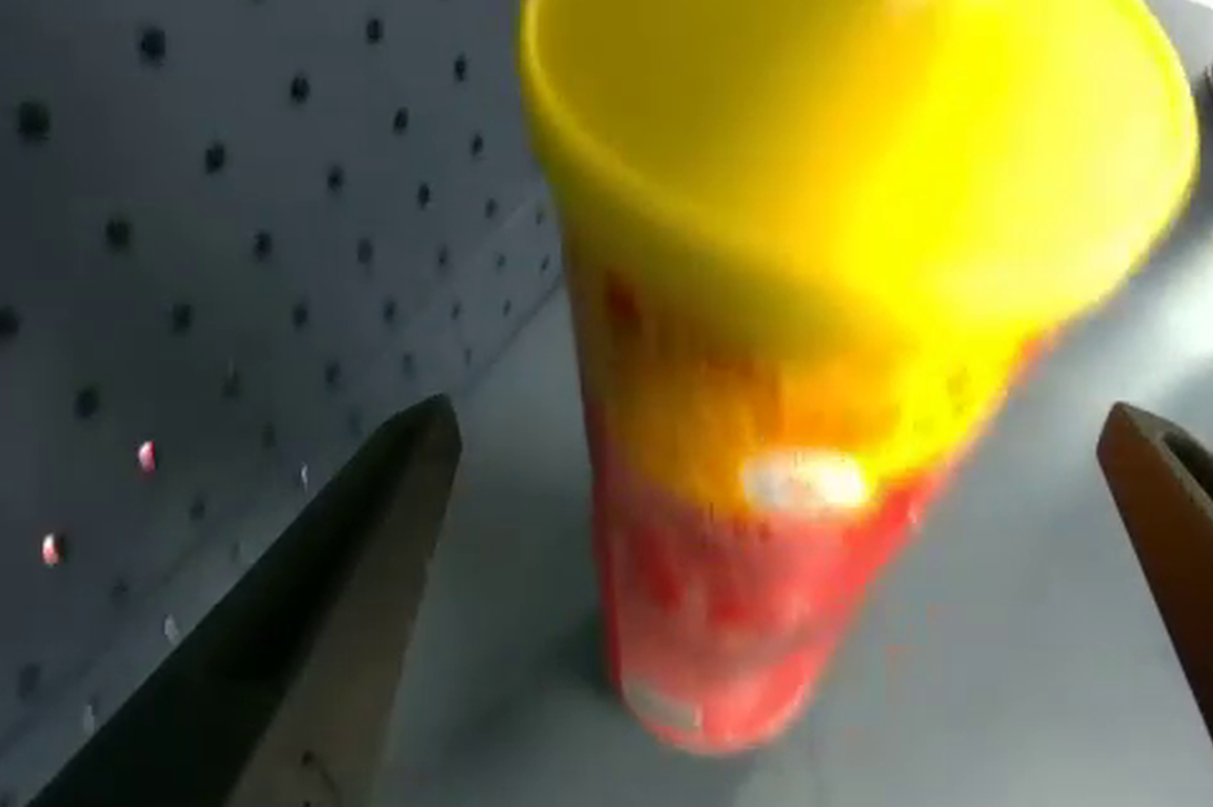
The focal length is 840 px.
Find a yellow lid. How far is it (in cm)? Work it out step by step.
Position in the image: (922, 148)
Endpoints: (546, 162), (1193, 162)
Apparent size = 1193 - 546 = 647 px
Actual size ≈ 6.3 cm
Depth = focal length × actual size / apparent size = 840 × 6.3 / 647 = 8.2 cm
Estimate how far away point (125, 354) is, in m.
0.179
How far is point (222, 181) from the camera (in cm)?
18.4
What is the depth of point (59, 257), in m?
0.161
